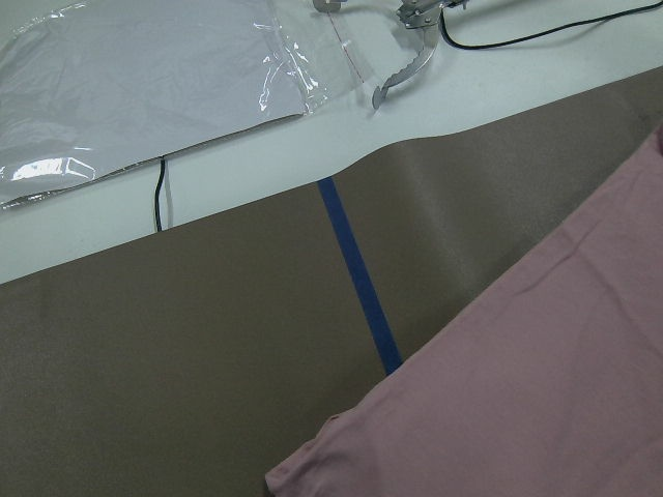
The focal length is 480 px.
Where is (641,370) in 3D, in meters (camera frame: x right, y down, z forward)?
(0.152, 0.058, 0.236)

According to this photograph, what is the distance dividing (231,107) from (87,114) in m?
0.16

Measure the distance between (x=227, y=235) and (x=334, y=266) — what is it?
0.07m

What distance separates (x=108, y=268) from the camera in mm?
307

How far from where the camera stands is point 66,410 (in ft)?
0.88

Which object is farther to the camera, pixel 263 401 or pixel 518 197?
pixel 518 197

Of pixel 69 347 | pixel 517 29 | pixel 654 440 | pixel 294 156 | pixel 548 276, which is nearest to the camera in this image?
pixel 654 440

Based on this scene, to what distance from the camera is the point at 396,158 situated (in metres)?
0.31

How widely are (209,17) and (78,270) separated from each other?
394 millimetres

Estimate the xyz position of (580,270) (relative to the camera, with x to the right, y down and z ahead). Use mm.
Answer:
(136, 11, 264)

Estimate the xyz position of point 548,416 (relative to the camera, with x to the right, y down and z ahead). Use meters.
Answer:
(0.104, 0.080, 0.232)

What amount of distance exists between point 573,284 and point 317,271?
5.57 inches

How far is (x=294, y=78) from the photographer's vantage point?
511 mm

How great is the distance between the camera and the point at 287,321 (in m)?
0.27

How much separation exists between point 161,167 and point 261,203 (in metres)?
0.21

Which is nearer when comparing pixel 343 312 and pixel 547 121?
pixel 343 312

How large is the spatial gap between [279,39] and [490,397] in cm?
45.5

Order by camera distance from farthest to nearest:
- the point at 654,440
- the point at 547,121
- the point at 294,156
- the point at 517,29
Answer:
the point at 517,29
the point at 294,156
the point at 547,121
the point at 654,440

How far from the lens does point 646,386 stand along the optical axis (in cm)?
23.2

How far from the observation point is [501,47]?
0.50 meters

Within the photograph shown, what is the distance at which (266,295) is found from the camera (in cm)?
28.3

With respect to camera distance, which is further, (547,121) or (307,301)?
(547,121)

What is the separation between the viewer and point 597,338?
0.25 metres
